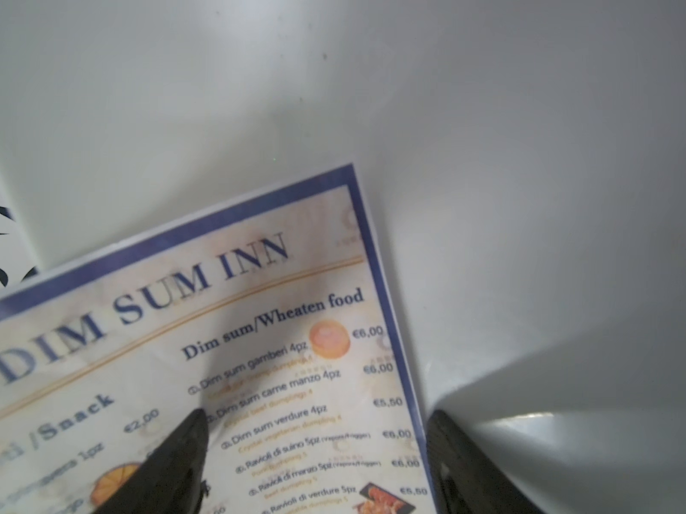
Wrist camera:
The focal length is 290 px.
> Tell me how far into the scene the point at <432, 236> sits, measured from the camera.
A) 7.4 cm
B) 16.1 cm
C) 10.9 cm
A) 7.4 cm
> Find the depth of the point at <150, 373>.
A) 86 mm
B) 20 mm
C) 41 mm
A) 86 mm
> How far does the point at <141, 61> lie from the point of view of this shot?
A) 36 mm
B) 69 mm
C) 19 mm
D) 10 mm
B) 69 mm
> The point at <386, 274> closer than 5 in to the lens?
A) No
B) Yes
B) Yes
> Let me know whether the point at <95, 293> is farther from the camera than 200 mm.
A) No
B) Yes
A) No
